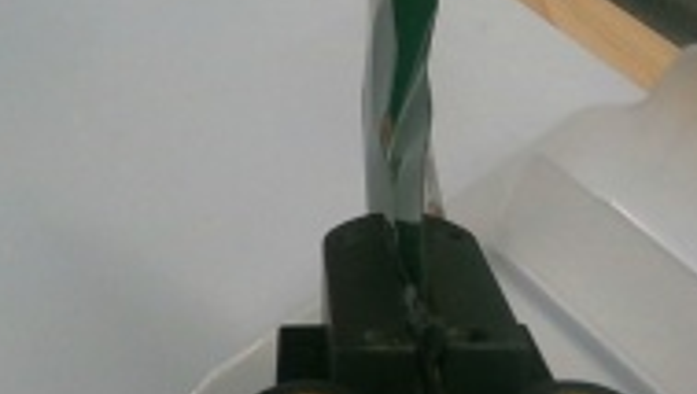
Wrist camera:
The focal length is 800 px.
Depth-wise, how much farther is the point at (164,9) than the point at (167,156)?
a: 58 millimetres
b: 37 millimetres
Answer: a
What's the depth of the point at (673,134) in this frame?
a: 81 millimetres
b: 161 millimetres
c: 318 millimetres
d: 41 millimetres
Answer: c
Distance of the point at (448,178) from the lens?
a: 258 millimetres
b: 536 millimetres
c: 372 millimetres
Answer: c
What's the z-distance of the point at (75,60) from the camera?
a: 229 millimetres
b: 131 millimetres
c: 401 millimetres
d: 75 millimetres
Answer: c
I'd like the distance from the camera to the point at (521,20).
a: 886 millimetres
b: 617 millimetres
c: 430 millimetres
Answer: c
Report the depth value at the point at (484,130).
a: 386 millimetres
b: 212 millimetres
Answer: a
